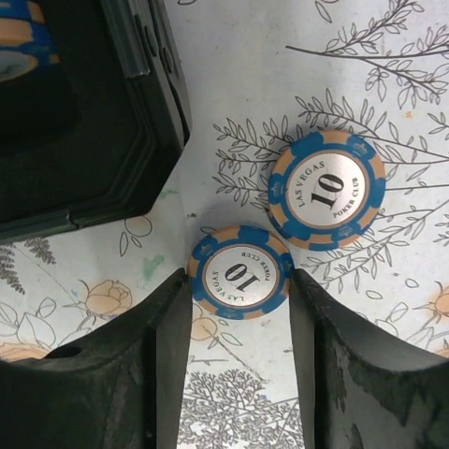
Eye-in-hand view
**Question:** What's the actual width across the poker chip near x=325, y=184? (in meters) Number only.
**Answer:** 0.039

